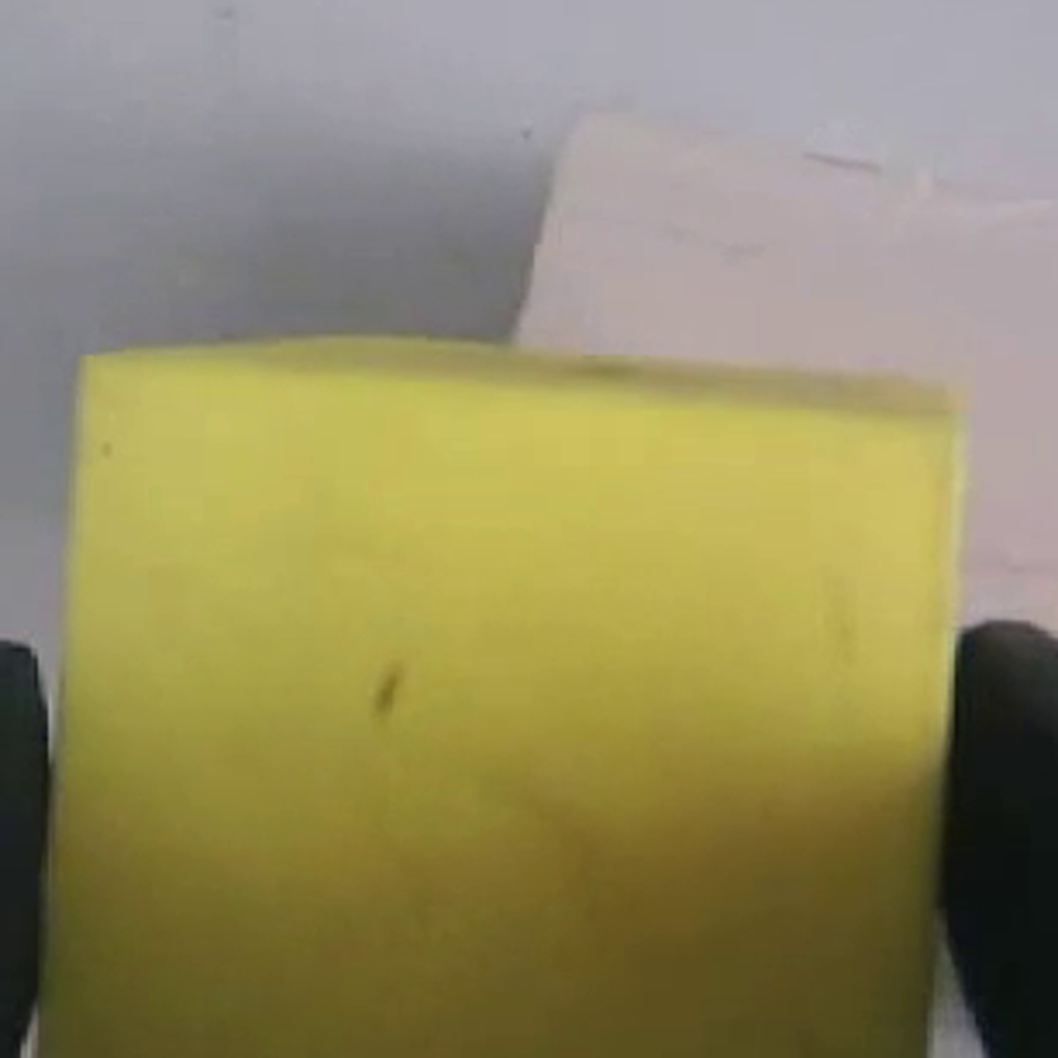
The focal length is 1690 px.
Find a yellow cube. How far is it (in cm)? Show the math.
Location: (504, 697)
Opposite edges: (61, 752), (939, 803)
Size in pixels = sqrt((939 - 61)^2 + (803 - 752)^2) = 879 px
Actual size ≈ 5.3 cm
Distance = focal length * actual size / size in pixels = 1690 * 5.3 / 879 = 10.2 cm
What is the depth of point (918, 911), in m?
0.102
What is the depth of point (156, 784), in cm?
10.4
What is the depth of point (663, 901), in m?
0.101
